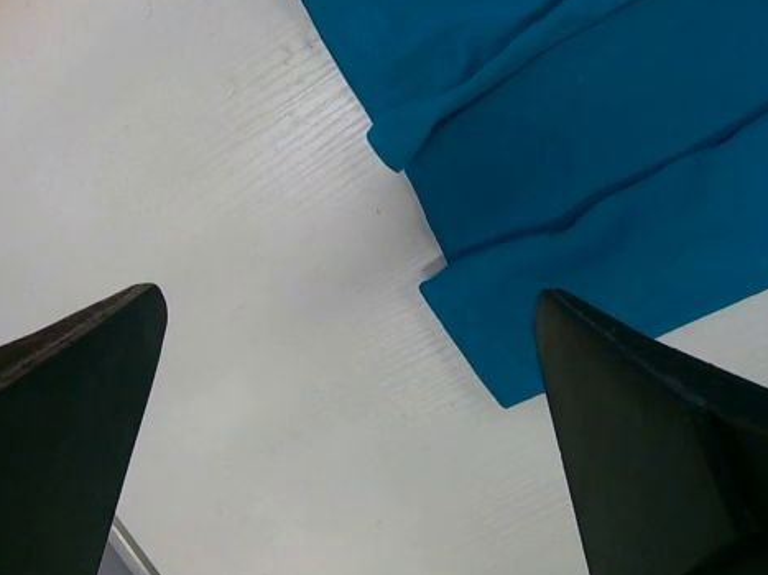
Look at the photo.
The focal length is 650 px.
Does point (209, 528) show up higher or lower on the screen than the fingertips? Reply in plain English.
Point (209, 528) is lower in the picture.
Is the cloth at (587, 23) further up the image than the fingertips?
Yes.
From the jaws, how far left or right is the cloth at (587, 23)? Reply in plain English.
About 9.4 centimetres right, I think.
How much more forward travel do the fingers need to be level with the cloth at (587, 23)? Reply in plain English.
15.2 centimetres from the fingertips.
